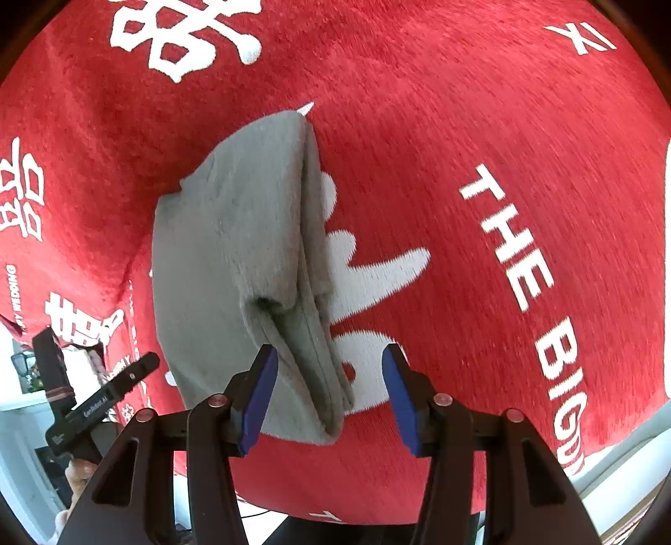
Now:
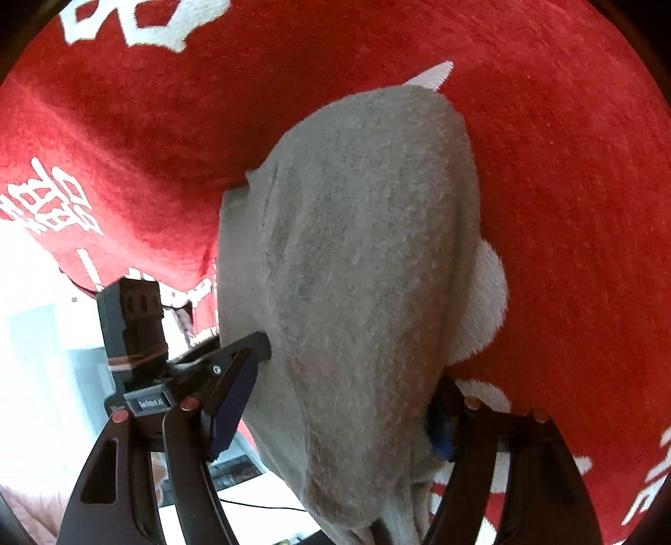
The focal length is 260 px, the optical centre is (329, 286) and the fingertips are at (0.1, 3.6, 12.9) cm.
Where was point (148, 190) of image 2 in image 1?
[110, 182]
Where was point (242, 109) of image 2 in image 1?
[193, 129]
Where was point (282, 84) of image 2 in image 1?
[220, 115]
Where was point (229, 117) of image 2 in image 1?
[184, 132]
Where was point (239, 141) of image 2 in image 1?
[184, 153]
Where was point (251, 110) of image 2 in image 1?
[198, 131]
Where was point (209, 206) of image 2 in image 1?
[145, 210]
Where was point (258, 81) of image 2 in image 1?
[209, 111]
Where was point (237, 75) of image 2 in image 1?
[199, 105]
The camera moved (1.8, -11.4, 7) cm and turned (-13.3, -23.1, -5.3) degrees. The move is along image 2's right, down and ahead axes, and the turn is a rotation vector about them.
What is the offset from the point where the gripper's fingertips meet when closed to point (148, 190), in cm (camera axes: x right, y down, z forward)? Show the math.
In image 1: (110, 182)
Lens distortion: too large to triangulate
Estimated depth ~ 20.0 cm
Right of the camera ~ -18.2 cm
Down from the camera ~ -9.6 cm
From the fingertips = (right, down, depth) - fingertips = (-18.2, -9.6, 20.0) - (0.1, 3.6, 12.9) = (-18.3, -13.2, 7.1) cm
Between the fingers? no
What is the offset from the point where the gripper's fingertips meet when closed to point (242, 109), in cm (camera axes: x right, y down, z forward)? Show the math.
In image 1: (193, 129)
Lens distortion: too large to triangulate
Estimated depth ~ 14.6 cm
Right of the camera ~ -6.2 cm
Down from the camera ~ -12.6 cm
From the fingertips = (right, down, depth) - fingertips = (-6.2, -12.6, 14.6) - (0.1, 3.6, 12.9) = (-6.3, -16.2, 1.7) cm
Between the fingers? no
